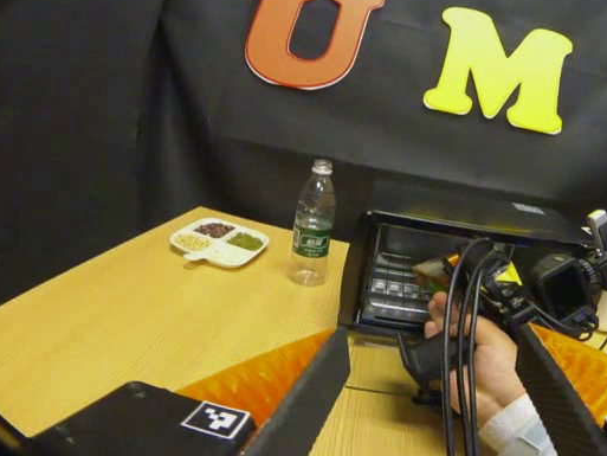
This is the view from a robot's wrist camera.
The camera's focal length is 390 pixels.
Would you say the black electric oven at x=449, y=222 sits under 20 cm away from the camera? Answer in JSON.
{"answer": false}

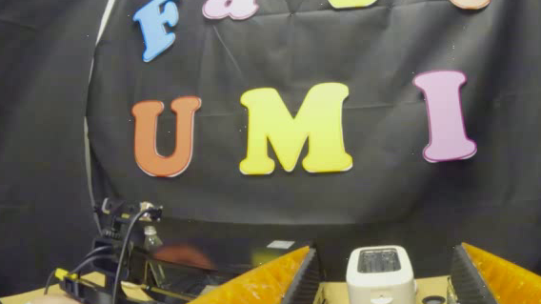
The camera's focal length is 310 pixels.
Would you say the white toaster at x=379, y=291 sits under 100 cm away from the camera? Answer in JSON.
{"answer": true}

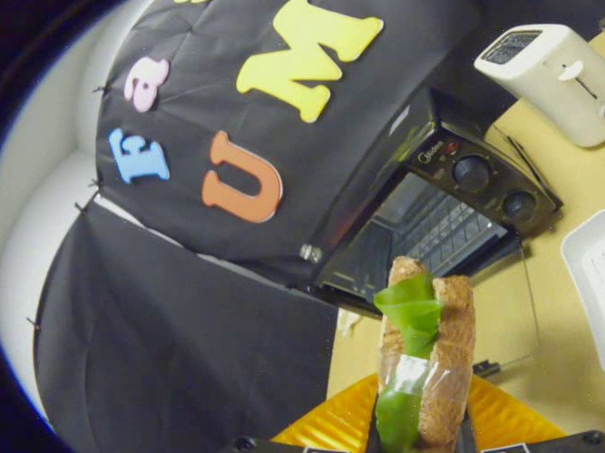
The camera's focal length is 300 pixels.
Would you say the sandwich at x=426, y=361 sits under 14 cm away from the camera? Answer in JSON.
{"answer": true}

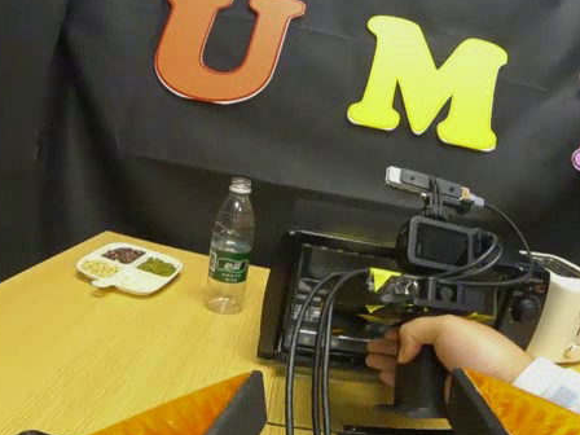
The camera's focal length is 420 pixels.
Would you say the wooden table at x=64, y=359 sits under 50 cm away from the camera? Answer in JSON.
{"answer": true}

